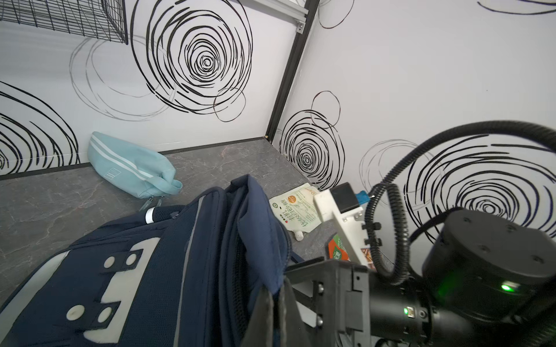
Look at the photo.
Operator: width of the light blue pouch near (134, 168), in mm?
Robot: approx. 102 millimetres
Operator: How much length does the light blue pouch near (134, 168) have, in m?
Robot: approx. 0.234 metres
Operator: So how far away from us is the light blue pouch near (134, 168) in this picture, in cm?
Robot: approx. 45.6 centimetres
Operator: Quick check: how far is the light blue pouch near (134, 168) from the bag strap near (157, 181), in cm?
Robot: approx. 9.0 centimetres
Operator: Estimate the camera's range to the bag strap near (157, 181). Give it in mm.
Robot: approx. 419 millimetres
